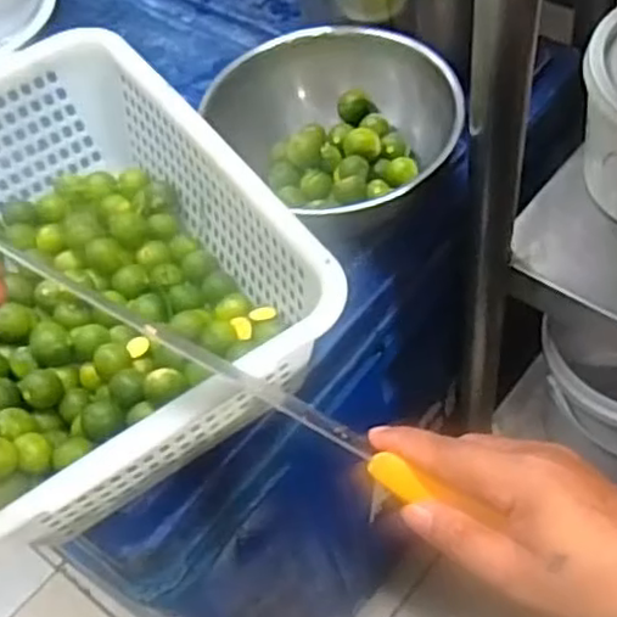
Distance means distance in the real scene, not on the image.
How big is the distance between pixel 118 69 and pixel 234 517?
1.111 feet

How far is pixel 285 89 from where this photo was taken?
2.081ft

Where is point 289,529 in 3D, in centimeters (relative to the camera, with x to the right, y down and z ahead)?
(-1.6, 18.1, 62.6)

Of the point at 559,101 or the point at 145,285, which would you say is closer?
the point at 145,285

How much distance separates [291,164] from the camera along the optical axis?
2.062 feet

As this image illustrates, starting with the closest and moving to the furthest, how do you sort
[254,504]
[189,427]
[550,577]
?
[550,577] → [189,427] → [254,504]

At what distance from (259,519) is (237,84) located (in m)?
0.328

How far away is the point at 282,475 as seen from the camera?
0.575 metres

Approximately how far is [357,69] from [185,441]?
0.329 metres

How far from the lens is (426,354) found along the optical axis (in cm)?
70.1

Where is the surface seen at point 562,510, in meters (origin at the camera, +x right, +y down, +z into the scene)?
(0.103, 0.082, 0.301)

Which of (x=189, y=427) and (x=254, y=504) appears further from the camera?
(x=254, y=504)

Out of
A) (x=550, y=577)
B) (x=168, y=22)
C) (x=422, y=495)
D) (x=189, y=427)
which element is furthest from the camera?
(x=168, y=22)

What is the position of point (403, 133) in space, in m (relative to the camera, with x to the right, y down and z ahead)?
(0.078, -0.139, 0.649)

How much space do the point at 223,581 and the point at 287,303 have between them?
21.3 cm

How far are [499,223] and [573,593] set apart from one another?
35.3 centimetres

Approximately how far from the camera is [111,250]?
0.583 metres

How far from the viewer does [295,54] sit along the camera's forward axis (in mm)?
624

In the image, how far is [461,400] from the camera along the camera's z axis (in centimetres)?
79.4

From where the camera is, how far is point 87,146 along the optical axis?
2.178 feet

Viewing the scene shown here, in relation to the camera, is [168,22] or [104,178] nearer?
[104,178]

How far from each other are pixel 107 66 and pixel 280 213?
0.223 m

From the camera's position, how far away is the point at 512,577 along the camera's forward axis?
31.2 centimetres
